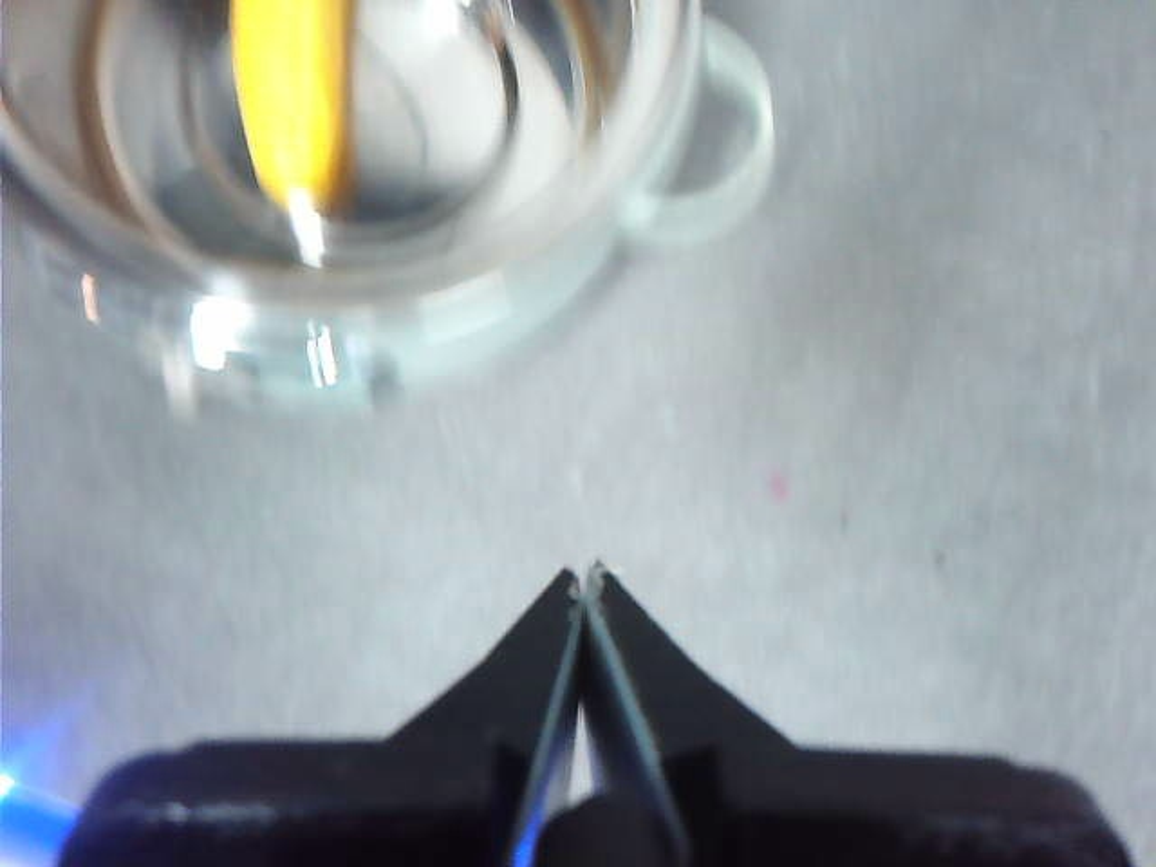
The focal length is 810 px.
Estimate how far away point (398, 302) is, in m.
0.241
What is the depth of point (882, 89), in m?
0.417
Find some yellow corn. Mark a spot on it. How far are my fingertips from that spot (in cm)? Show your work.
Where the fingertips would meet: pixel (591, 588), depth ≈ 13.4 cm
Yellow corn: pixel (291, 91), depth ≈ 29.0 cm
Ahead = object depth − fingertip depth = 29.0 − 13.4 = 15.6 cm
Right of the fingertips ≈ -10.7 cm
Down from the fingertips ≈ -14.7 cm
Total distance = √(ahead² + right² + down²) = √(15.6² + (-10.7)² + (-14.7)²) = 24.0 cm
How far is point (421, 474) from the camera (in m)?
0.372
